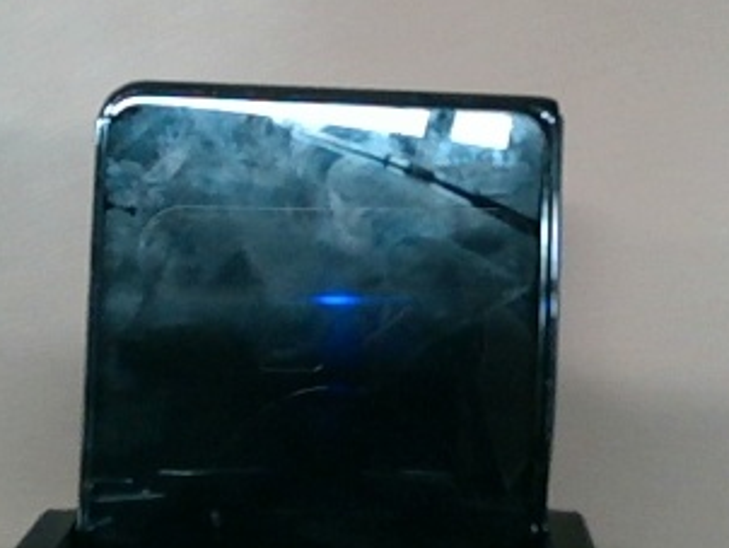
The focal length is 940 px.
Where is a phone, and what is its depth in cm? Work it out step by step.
Position in the image: (322, 365)
Edges: (86, 432), (549, 451)
Span in pixels = √((549 - 86)² + (451 - 432)²) = 463 px
Real span ≈ 7.2 cm
Distance = focal length × real span / span in pixels = 940 × 7.2 / 463 = 14.6 cm
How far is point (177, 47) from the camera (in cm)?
21.2
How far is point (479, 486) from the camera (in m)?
0.146
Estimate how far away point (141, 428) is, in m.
0.144
